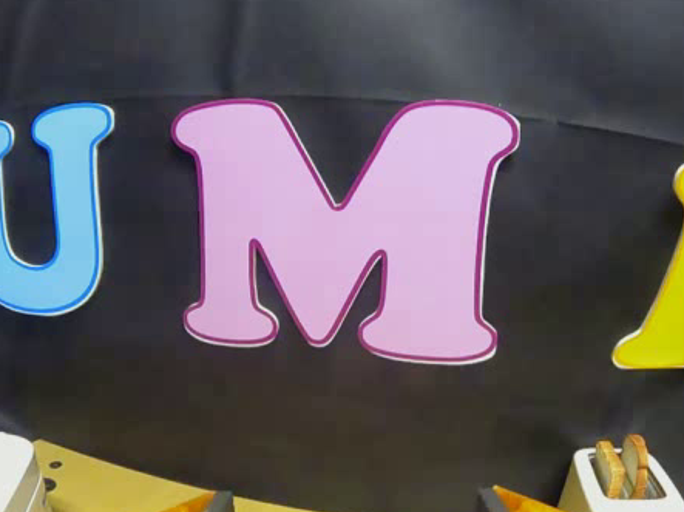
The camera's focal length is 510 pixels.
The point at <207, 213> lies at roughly 52.7 cm from the camera.
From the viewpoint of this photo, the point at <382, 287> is 51.8 cm away.
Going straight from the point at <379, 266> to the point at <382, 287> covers 2.6 cm.
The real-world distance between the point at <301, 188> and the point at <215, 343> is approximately 23.2 cm.
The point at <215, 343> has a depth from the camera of 56.8 cm.
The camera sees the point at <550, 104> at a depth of 46.7 cm.
